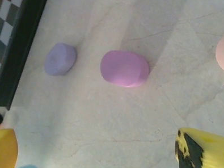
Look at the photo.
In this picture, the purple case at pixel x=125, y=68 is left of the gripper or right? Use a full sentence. To grasp the purple case at pixel x=125, y=68, the jaws have to slide right.
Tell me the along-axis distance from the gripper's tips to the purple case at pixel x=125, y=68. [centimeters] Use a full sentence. Only counting the approach direction, the purple case at pixel x=125, y=68 is forward of the fingertip plane by 15.3 cm.
